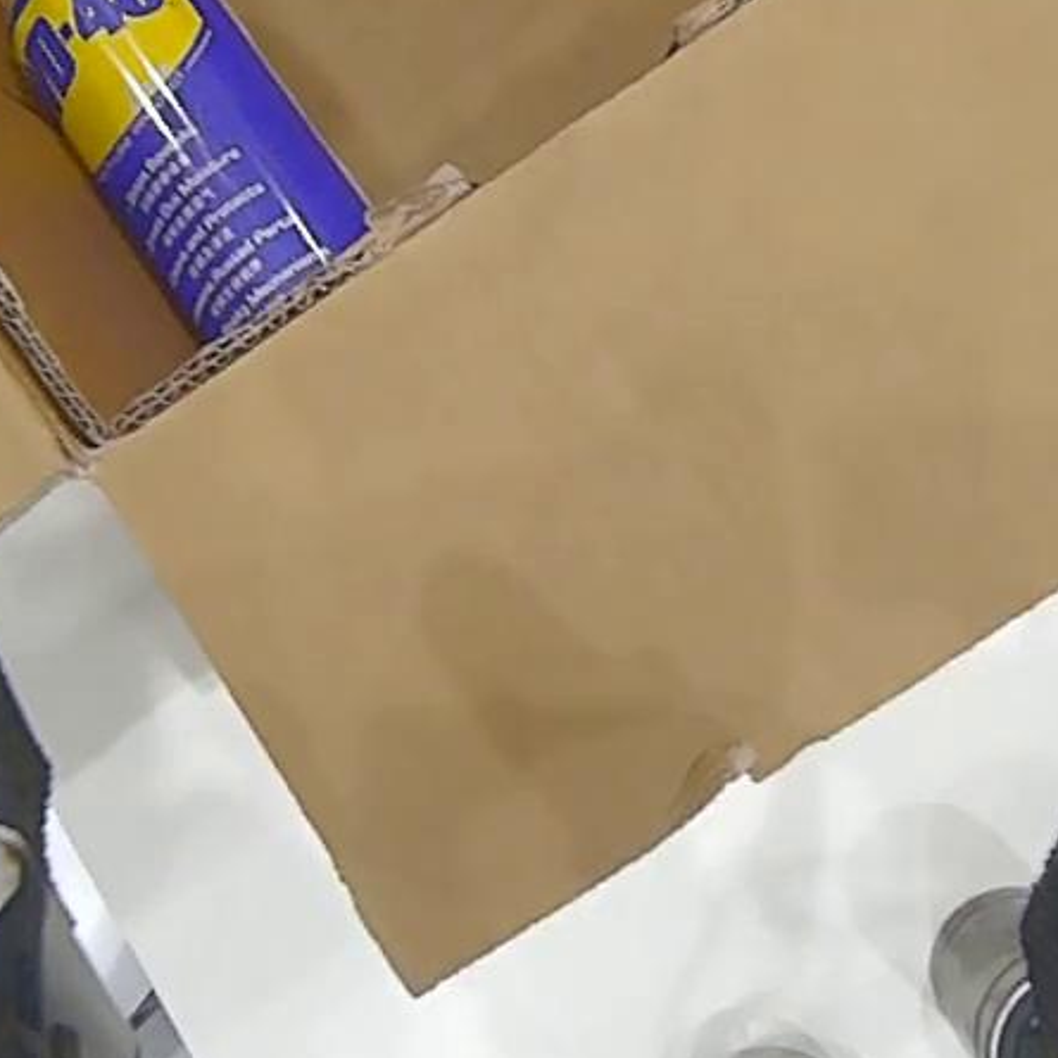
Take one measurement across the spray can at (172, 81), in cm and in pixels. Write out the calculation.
Physical size ≈ 6.1 cm
Endpoints: (73, 151), (245, 31)
Size in the image = √((245 - 73)² + (151 - 31)²) = 210 px
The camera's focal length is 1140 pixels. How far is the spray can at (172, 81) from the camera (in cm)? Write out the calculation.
Distance from the camera = focal length × physical size / size in the image = 1140 × 6.1 / 210 = 33.1 cm
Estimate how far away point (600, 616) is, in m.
0.206
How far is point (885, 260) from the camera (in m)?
0.203
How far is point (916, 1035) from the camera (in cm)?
34.8
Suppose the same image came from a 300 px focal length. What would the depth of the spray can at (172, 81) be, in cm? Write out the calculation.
Distance from the camera = focal length × physical size / size in the image = 300 × 6.1 / 210 = 8.7 cm
